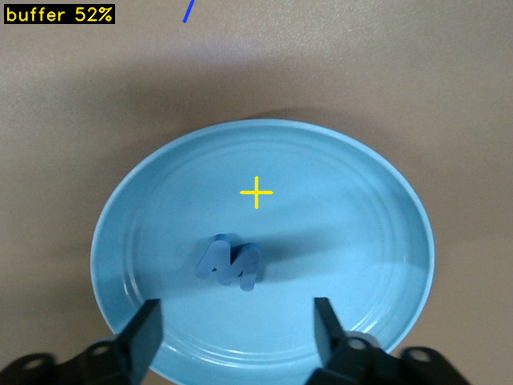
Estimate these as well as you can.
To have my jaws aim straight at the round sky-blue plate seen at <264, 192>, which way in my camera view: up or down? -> up
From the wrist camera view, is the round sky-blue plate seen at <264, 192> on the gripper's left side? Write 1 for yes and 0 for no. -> 0
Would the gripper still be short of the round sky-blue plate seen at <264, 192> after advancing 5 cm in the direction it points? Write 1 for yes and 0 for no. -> 0
